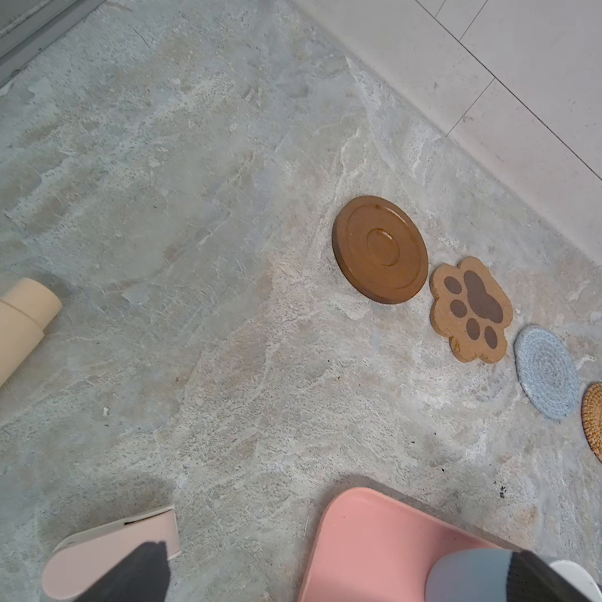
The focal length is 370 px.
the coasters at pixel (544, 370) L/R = Right.
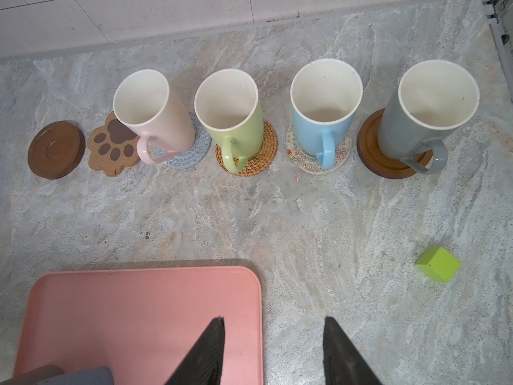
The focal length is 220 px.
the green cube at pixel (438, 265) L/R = Right.
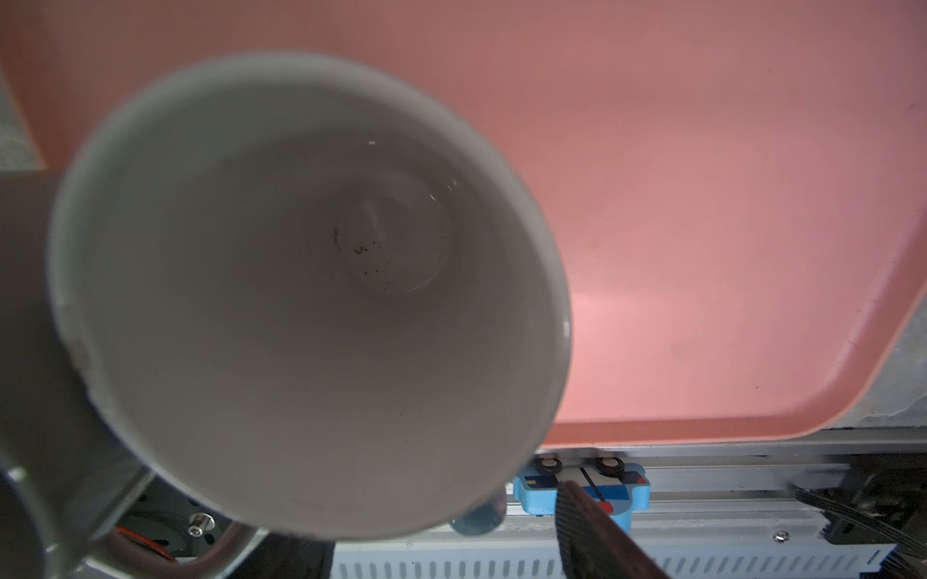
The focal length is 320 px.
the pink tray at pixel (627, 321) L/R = Right.
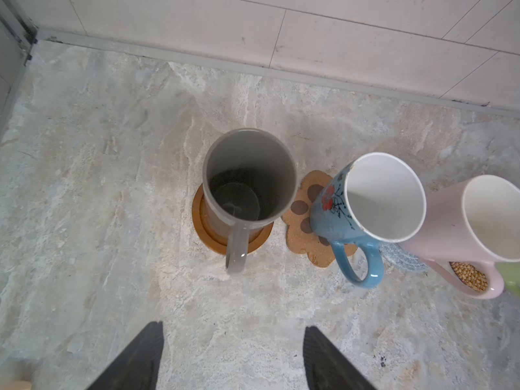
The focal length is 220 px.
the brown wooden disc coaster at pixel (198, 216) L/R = Left.
